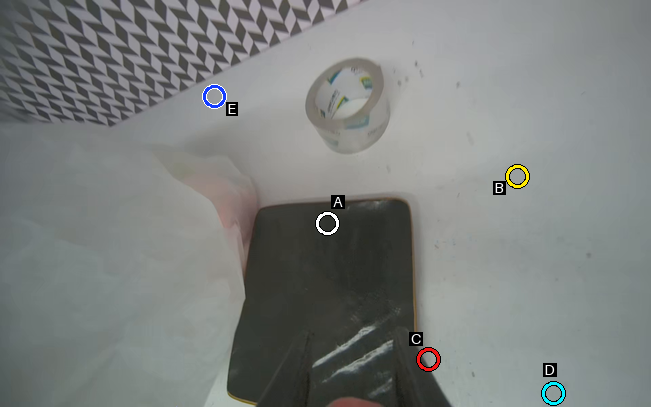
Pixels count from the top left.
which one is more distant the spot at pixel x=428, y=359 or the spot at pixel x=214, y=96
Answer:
The spot at pixel x=214, y=96.
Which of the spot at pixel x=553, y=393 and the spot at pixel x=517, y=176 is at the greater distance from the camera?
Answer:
The spot at pixel x=517, y=176.
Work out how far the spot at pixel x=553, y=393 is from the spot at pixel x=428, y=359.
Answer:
Approx. 0.086 m.
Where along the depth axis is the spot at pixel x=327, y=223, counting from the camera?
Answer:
Approx. 0.263 m.
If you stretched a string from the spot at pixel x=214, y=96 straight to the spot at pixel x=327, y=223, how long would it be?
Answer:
Approx. 0.368 m.
